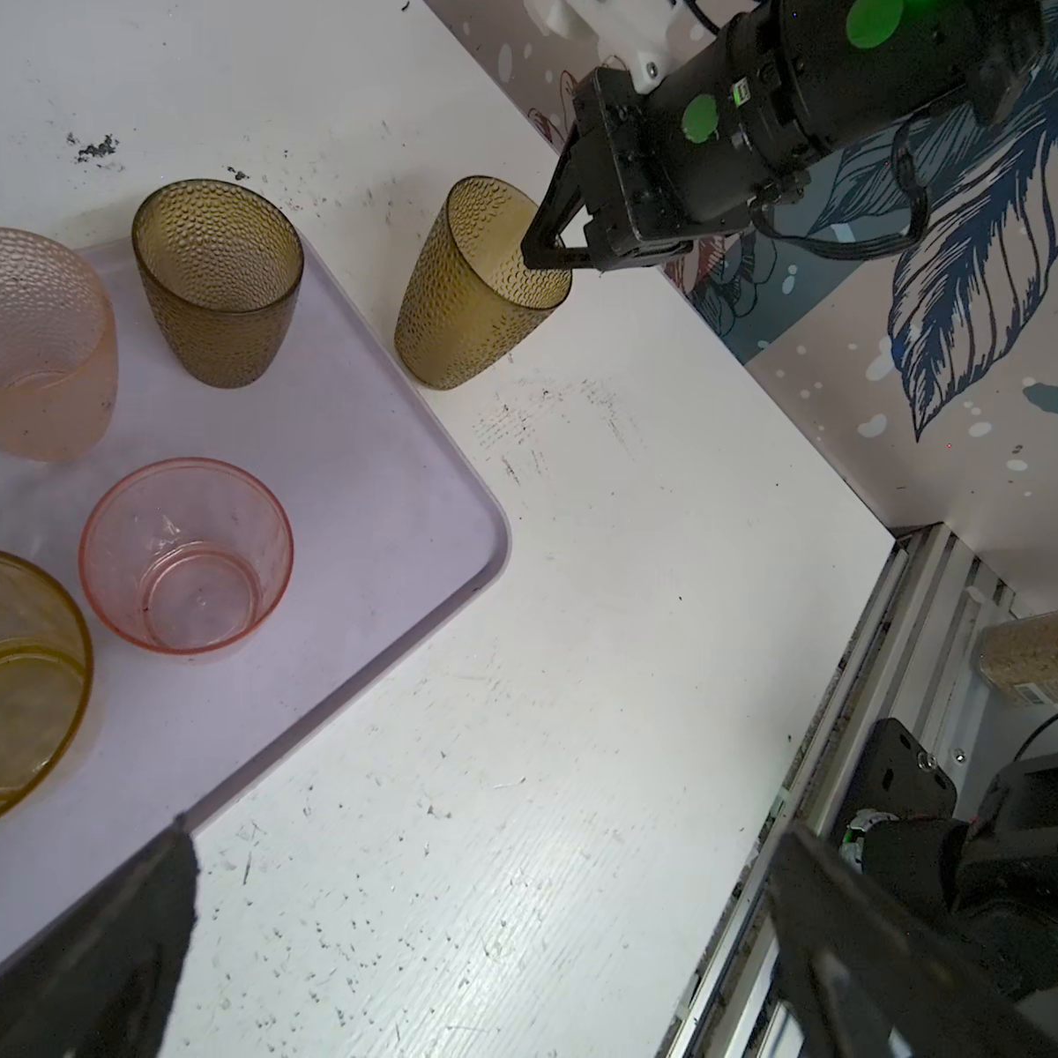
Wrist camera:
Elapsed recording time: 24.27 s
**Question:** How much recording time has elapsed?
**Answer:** The elapsed recording time is 24.27 s.

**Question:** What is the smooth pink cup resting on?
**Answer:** a lavender tray

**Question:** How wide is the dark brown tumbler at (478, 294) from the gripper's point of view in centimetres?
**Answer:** about 7.5 cm

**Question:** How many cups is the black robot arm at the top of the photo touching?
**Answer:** The robot arm is touching one cup.

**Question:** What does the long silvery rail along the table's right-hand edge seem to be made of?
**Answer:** metal

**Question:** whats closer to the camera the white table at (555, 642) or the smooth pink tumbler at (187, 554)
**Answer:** the smooth pink tumbler

